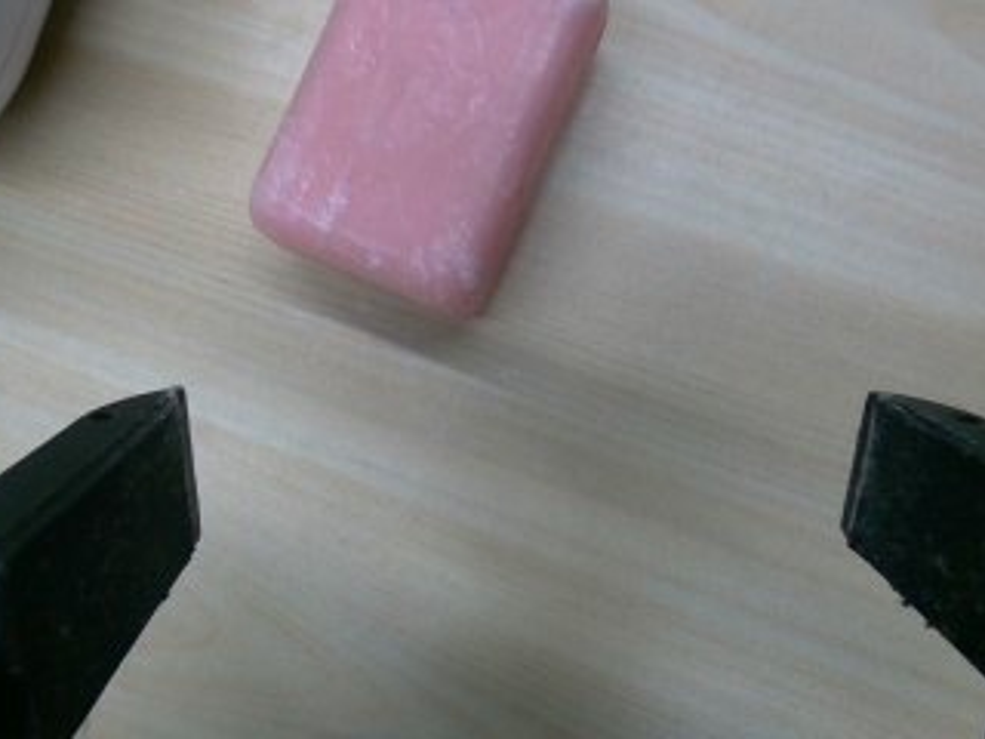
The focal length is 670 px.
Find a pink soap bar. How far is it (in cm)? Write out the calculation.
Pixel: (395, 183)
Edges: (308, 66), (541, 164)
Apparent span = sqrt((541 - 308)^2 + (164 - 66)^2) = 253 px
True span ≈ 5.2 cm
Depth = focal length * true span / apparent span = 670 * 5.2 / 253 = 13.8 cm
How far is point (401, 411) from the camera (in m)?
0.162
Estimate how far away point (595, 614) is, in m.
0.155
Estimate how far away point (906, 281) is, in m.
0.149
